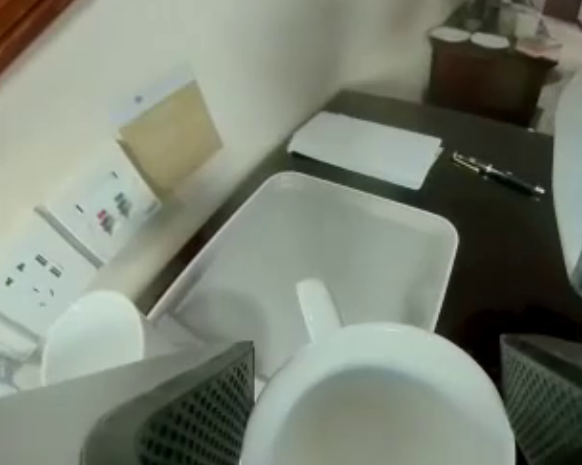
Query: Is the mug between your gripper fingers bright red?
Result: No, the mug between my fingers is white.
Query: What depth would a depth sensor at the camera report for the white tray at pixel (368,228)? (in centimeters)
Result: 29.5
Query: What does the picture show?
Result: It shows a white mug between two dark gripper fingers, above a dark desk holding a white tray, flat white sheets and a pen.
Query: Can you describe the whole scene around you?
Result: I'm looking at a dark desk against a pale wall, with a white tray on it and a white mug close in front of me between my gripper's fingers. Beyond the tray are some flat white sheets and a pen, and another white cup sits at the left. Socket plates and a tan square of paper are on the wall, and a dark wooden cabinet stands in the background.
